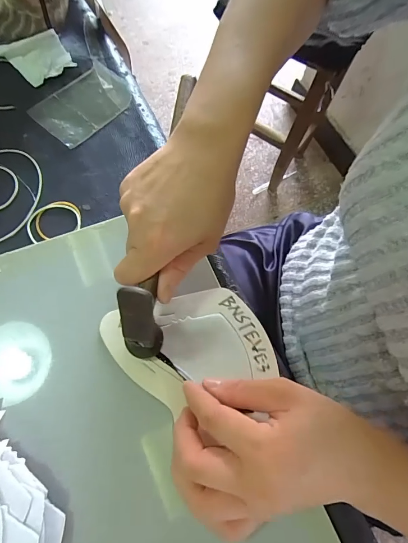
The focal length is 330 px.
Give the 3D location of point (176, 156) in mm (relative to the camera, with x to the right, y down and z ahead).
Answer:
(-20, -78, 227)

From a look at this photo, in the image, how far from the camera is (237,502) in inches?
7.81

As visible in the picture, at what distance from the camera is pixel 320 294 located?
31.4 cm

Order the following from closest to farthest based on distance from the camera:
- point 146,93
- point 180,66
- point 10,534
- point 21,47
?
1. point 10,534
2. point 21,47
3. point 146,93
4. point 180,66

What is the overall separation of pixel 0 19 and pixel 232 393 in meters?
0.449

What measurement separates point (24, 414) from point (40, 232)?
16.6 centimetres

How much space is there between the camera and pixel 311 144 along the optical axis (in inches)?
52.83

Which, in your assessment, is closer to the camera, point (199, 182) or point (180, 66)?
point (199, 182)

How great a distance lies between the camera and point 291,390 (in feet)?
0.742

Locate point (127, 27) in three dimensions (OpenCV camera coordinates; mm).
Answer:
(-392, -1207, 1629)

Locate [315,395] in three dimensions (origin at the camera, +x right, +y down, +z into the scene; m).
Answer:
(0.071, 0.082, 0.232)

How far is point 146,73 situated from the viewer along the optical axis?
148.7 cm

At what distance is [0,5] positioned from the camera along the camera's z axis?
333 mm

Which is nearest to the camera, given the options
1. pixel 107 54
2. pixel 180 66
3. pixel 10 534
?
pixel 10 534

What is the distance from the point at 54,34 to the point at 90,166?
177 mm

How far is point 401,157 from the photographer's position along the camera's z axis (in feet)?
0.637

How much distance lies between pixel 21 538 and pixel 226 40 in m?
0.347

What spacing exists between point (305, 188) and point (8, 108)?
1.112 metres

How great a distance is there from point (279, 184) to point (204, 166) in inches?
43.04

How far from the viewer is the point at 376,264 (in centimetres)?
20.8

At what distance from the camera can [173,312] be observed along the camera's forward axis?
27.3 cm

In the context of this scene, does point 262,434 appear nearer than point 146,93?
Yes

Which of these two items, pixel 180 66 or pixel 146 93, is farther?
pixel 180 66
